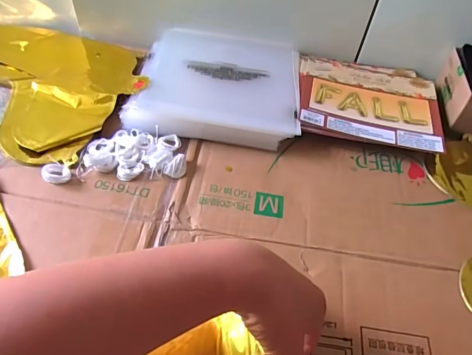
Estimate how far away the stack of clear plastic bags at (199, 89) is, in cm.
56.5
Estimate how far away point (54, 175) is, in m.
0.44
